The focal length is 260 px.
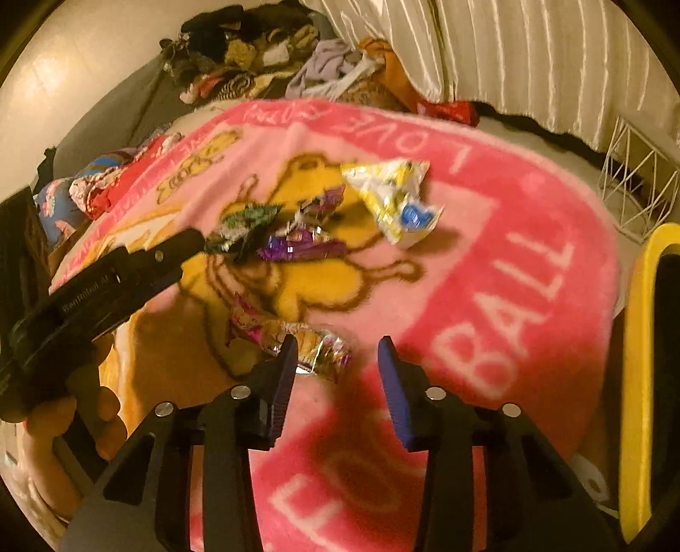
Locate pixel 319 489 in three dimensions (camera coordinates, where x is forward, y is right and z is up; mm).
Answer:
(98, -10, -105)

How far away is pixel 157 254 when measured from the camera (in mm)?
120

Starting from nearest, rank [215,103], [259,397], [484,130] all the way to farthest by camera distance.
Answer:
[259,397] → [484,130] → [215,103]

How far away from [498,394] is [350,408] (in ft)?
0.255

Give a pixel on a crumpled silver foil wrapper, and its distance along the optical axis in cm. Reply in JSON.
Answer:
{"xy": [306, 344], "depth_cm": 14.0}

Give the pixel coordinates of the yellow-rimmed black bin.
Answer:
[642,382]

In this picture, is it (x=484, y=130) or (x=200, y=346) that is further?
(x=484, y=130)

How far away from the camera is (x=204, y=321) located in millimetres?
179

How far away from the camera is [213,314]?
181mm

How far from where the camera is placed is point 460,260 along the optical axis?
152mm

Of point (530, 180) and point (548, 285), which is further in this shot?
point (530, 180)

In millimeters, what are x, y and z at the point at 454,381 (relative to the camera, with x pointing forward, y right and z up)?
(116, 59, -52)

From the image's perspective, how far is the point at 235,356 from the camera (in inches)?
6.16

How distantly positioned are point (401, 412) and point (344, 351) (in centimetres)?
5.8

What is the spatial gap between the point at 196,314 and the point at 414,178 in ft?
0.654

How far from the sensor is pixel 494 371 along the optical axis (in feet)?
0.368

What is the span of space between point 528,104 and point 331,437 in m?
1.396

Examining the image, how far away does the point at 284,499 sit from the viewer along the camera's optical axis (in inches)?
3.80

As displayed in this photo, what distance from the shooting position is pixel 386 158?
0.223 metres
